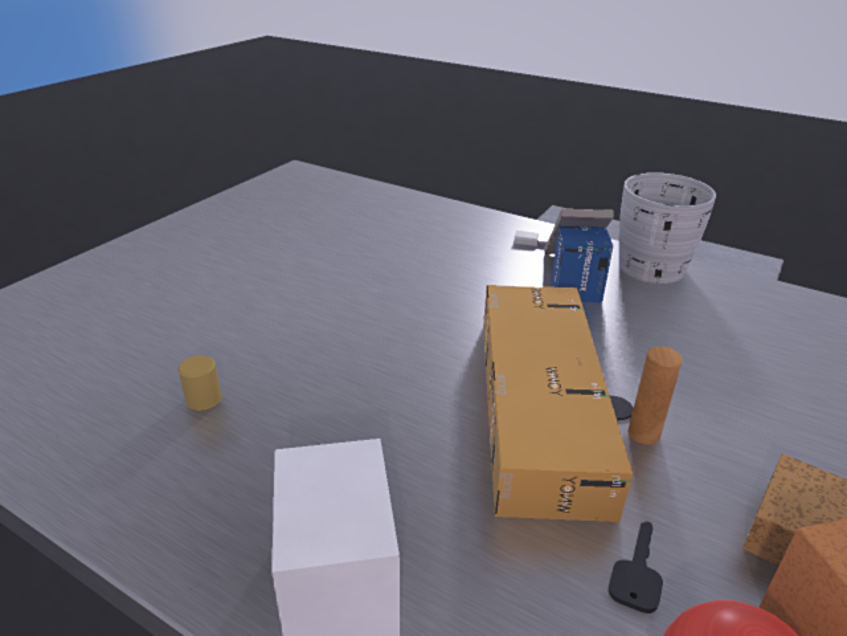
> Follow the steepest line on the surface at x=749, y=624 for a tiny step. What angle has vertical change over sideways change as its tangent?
13°
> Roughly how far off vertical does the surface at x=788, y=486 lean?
90°
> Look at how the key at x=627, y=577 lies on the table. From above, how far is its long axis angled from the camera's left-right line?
65°
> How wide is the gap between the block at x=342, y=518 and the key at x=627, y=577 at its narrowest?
0.113 m
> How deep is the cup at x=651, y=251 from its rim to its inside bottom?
0.081 m
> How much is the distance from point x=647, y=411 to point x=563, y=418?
0.066 m
